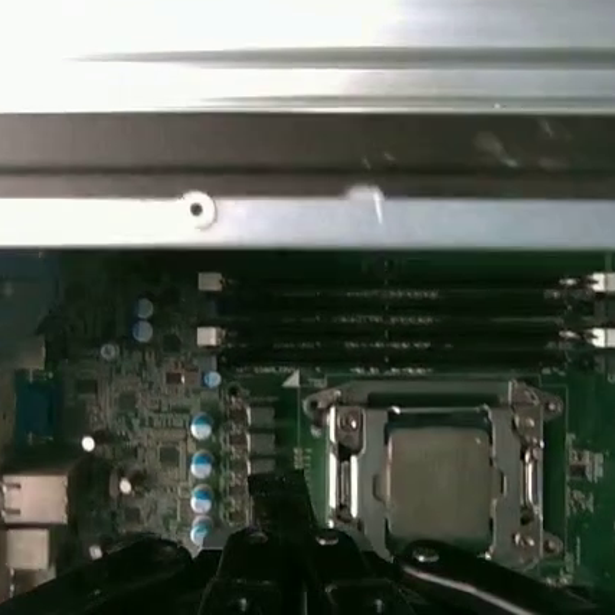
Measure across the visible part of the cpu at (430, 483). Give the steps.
Actual span: about 4.2 cm
Edge pixels: (386, 480), (494, 488)
Span in pixels = sqrt((494 - 386)^2 + (488 - 480)^2) = 108 px
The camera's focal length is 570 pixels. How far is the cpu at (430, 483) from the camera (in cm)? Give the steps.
Depth = focal length * actual span / span in pixels = 570 * 4.2 / 108 = 22.2 cm
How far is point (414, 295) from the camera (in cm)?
22.5
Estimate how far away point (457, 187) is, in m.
0.078
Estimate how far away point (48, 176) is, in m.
0.078
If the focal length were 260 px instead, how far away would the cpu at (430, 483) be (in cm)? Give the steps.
Depth = focal length * actual span / span in pixels = 260 * 4.2 / 108 = 10.1 cm
